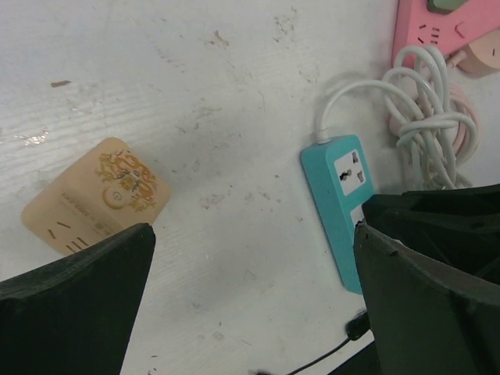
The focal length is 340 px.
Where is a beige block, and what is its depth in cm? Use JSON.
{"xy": [94, 195], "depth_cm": 18.4}
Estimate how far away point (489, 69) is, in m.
0.385
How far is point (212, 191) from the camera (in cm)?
29.0
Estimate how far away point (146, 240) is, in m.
0.142
